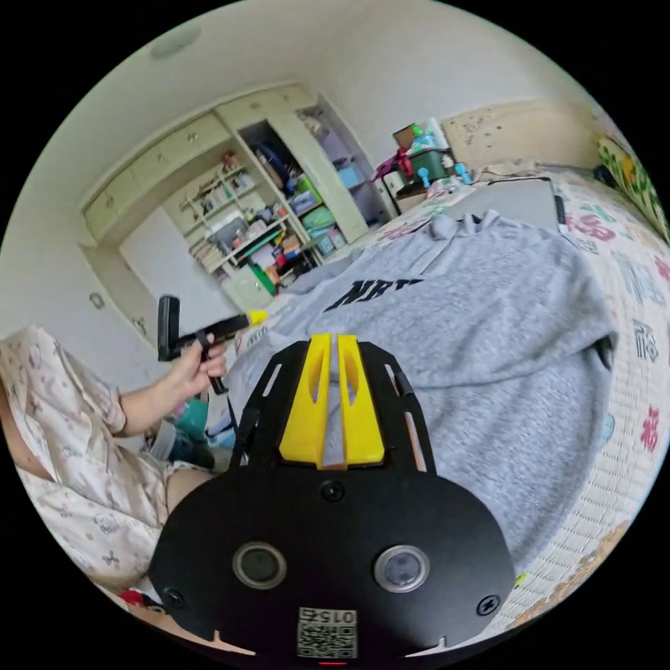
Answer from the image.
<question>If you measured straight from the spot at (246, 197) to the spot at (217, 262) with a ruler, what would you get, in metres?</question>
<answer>1.388 metres</answer>
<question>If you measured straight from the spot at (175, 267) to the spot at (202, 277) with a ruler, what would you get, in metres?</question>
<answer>0.559 metres</answer>
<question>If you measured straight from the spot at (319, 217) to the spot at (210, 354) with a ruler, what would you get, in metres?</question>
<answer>3.323 metres</answer>
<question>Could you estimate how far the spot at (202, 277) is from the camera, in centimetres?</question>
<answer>299.5 centimetres</answer>
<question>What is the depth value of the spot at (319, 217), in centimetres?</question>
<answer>294.1 centimetres</answer>
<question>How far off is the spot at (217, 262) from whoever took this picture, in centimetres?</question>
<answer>250.1 centimetres</answer>
